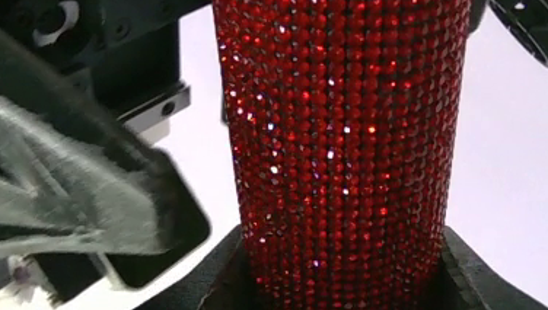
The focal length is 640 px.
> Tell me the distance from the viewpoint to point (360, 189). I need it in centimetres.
8.9
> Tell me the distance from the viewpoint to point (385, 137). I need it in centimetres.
8.4
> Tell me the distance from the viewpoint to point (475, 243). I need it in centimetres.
72.0
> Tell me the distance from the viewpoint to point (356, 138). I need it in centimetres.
8.3
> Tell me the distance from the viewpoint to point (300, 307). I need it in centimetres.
10.5
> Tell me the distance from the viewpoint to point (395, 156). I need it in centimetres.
8.7
